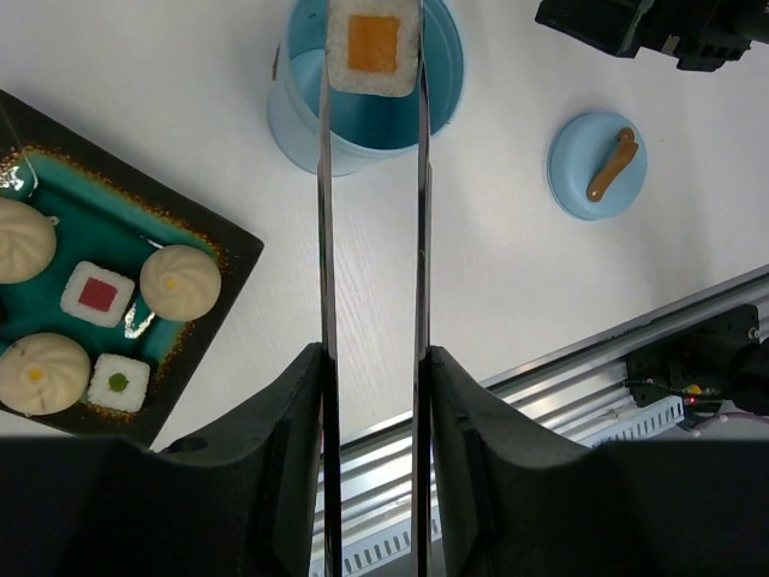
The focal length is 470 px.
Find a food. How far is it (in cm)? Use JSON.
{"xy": [43, 367], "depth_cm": 32.7}
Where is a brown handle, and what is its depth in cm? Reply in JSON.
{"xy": [623, 156], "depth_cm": 45.1}
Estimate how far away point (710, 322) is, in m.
0.566
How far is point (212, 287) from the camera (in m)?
0.358
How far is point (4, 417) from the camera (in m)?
0.365
